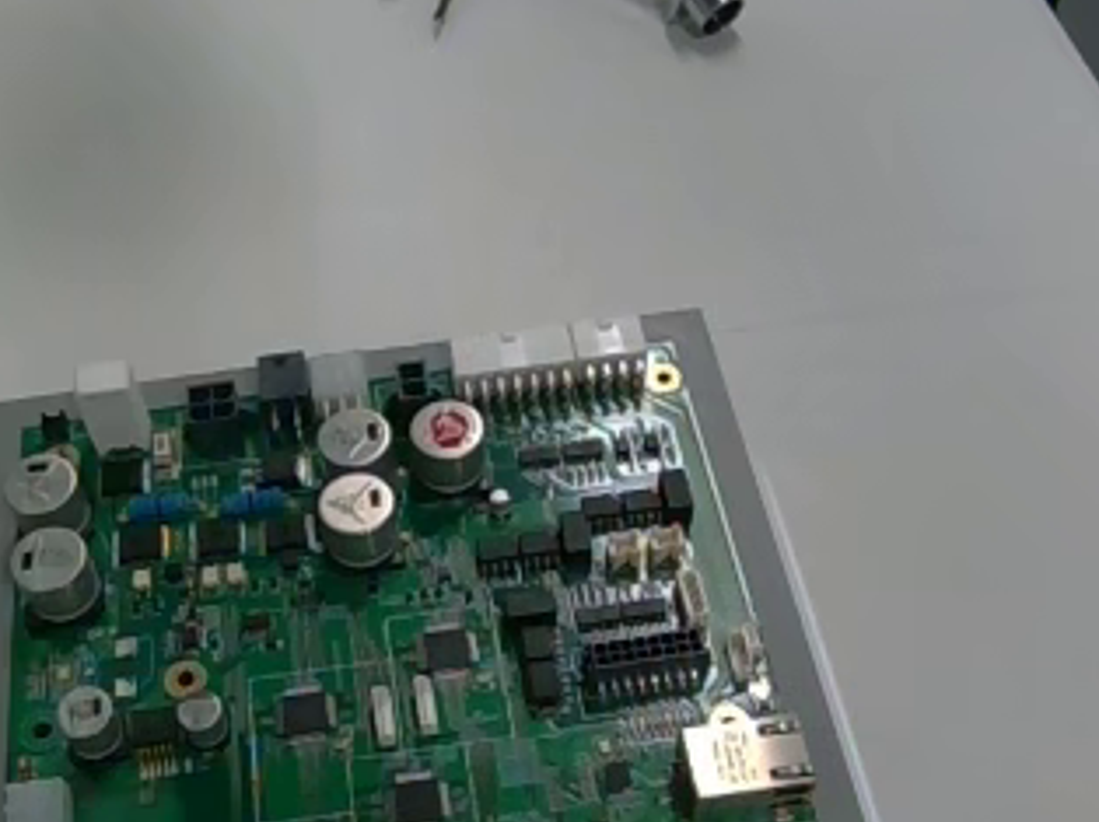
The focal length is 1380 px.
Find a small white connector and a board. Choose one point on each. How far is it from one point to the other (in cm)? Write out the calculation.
Small white connector: at (106, 404), depth ≈ 33.3 cm
Board: at (421, 715), depth ≈ 30.3 cm
Offset across the image ≈ 10.5 cm
Depth offset = 33.3 - 30.3 = 3.0 cm
Distance = √(offset across the image² + depth offset²) = √(10.5² + 3.0²) = 10.9 cm
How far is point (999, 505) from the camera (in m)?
0.502
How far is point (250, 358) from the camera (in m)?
0.564
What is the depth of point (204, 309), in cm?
58.1
